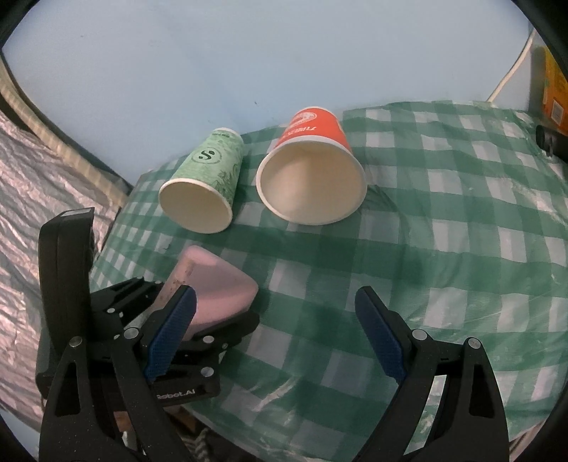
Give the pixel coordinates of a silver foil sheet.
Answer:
(31,199)

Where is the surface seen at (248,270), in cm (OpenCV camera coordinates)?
(-2.6, 3.7, 20.7)

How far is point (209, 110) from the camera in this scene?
0.33 metres

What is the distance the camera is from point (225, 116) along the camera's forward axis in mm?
334

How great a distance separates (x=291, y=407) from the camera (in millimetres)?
125

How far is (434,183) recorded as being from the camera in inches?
6.43

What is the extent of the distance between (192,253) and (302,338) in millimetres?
105

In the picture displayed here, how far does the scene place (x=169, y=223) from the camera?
312mm

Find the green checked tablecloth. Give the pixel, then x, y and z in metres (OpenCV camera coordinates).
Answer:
(444,248), at (0.132, 0.014, 0.135)

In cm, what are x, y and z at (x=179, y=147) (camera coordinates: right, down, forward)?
(-20.6, -18.0, 41.6)

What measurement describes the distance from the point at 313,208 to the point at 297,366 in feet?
0.44

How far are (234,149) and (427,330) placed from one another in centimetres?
27.4

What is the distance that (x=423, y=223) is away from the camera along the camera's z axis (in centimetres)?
15.3

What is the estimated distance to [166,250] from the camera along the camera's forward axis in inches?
11.08

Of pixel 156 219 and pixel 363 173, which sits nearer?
pixel 363 173

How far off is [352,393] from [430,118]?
0.30 meters

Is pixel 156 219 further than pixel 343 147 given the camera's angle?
Yes

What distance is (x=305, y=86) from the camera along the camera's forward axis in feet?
0.85

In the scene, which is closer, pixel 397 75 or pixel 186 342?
pixel 186 342
